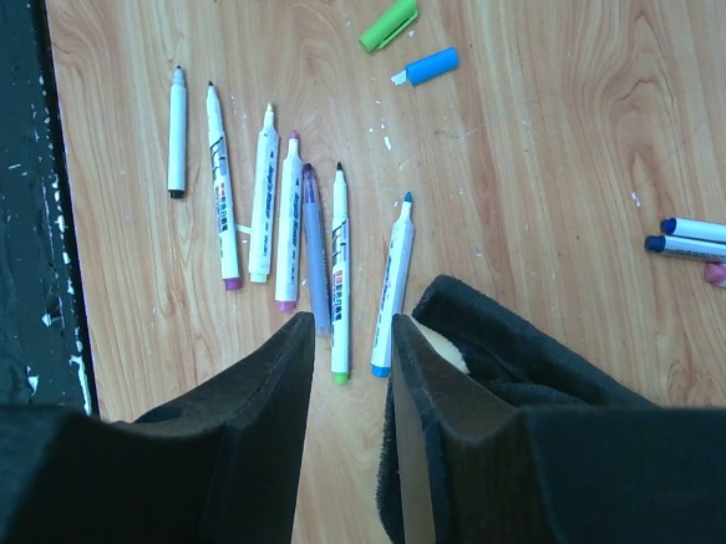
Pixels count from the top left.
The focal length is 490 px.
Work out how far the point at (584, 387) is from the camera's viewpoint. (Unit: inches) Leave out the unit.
10.3
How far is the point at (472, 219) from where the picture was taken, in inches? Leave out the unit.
11.5
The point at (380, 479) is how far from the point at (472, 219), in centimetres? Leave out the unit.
16.5
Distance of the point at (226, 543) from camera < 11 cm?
Yep.
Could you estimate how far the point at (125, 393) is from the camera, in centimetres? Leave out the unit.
31.5
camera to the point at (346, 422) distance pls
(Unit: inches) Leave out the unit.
11.8
